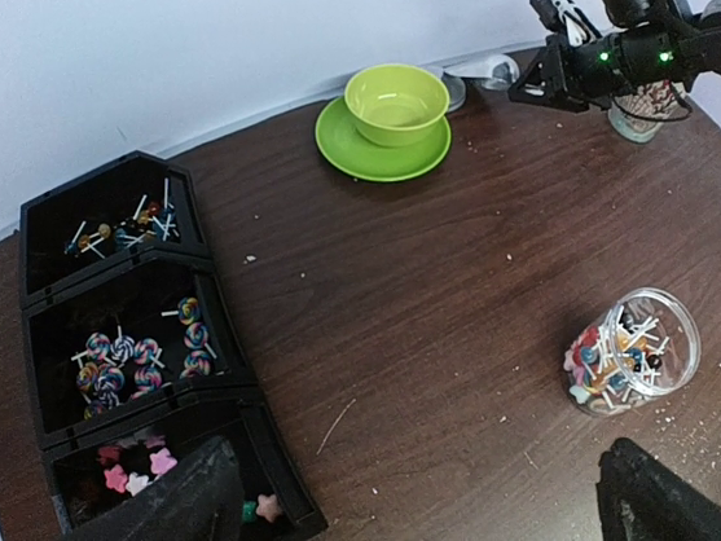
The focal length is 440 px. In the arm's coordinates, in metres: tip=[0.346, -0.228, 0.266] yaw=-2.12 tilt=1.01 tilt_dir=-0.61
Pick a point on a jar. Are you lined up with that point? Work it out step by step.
Jar: pixel (645, 328)
Going straight down, the gripper lands at: (389, 490)
Offset right in the picture ≈ 0.208 m
Offset up in the picture ≈ 0.118 m
Picture right, in the arm's axes = (cos(yaw), sin(yaw)) = (cos(-2.12), sin(-2.12)) = (-0.522, -0.853)
Picture up, in the arm's axes = (-sin(yaw), cos(yaw)) = (0.853, -0.522)
Move = offset right × picture right + offset up × picture up = 0.208 × (-0.522, -0.853) + 0.118 × (0.853, -0.522) = (-0.008, -0.239) m
New position = tip + move = (0.346, -0.228) + (-0.008, -0.239) = (0.338, -0.467) m
Length of the move = √((-0.008)² + (-0.239)²) = 0.239 m
Lined up (within 0.02 m)? 0.239 ≥ 0.02, so no
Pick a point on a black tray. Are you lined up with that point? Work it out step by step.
Black tray: pixel (237, 414)
Going straight down, the gripper lands at: (389, 490)
Offset right in the picture ≈ -0.124 m
Offset up in the picture ≈ 0.050 m
Picture right, in the arm's axes = (cos(yaw), sin(yaw)) = (cos(-2.12), sin(-2.12)) = (-0.522, -0.853)
Picture up, in the arm's axes = (-sin(yaw), cos(yaw)) = (0.853, -0.522)
Move = offset right × picture right + offset up × picture up = -0.124 × (-0.522, -0.853) + 0.050 × (0.853, -0.522) = (0.107, 0.080) m
New position = tip + move = (0.346, -0.228) + (0.107, 0.080) = (0.453, -0.148) m
Length of the move = √(0.107² + 0.080²) = 0.134 m
Lined up (within 0.02 m)? 0.134 ≥ 0.02, so no
